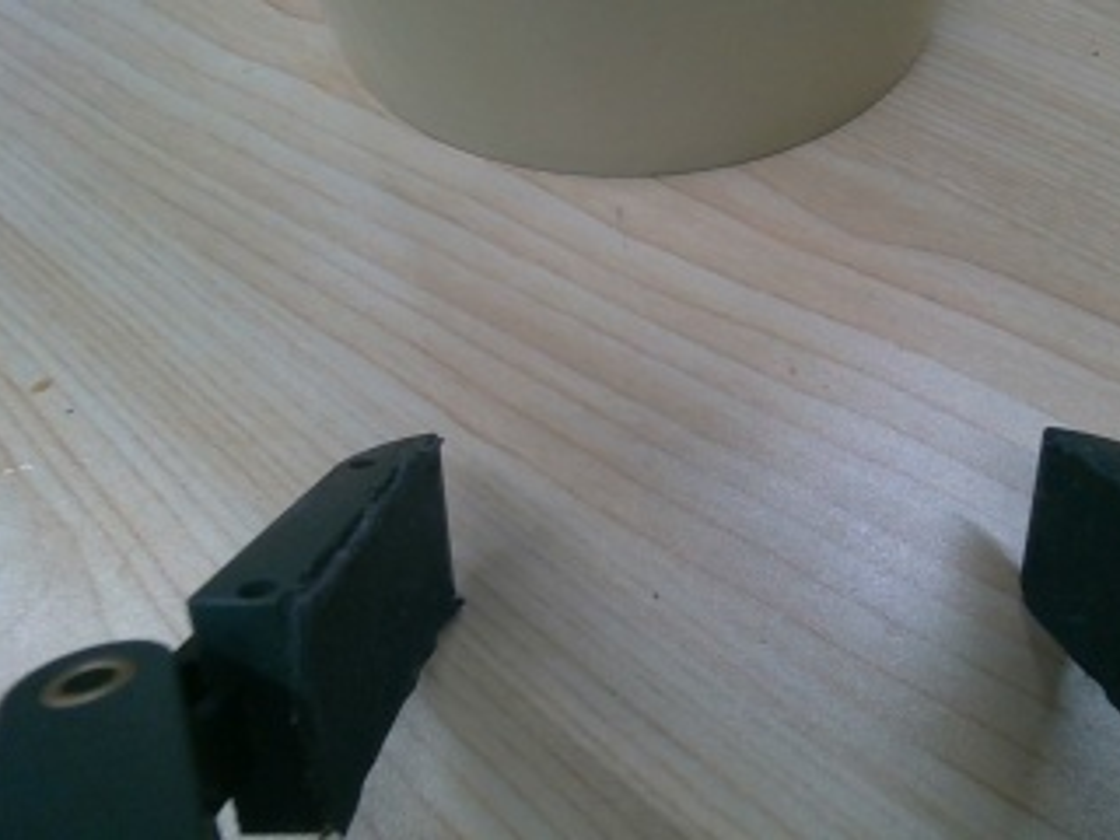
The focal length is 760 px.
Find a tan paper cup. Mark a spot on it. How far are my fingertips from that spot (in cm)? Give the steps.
Where the fingertips would meet: pixel (733, 478), depth ≈ 11.2 cm
Tan paper cup: pixel (568, 85), depth ≈ 12.3 cm
Ahead = object depth - fingertip depth = 12.3 - 11.2 = 1.1 cm
Right of the fingertips ≈ -2.6 cm
Down from the fingertips ≈ -6.3 cm
Total distance = √(ahead² + right² + down²) = √(1.1² + (-2.6)² + (-6.3)²) = 6.9 cm
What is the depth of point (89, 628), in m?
0.10
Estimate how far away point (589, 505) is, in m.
0.11
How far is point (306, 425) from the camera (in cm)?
11.3
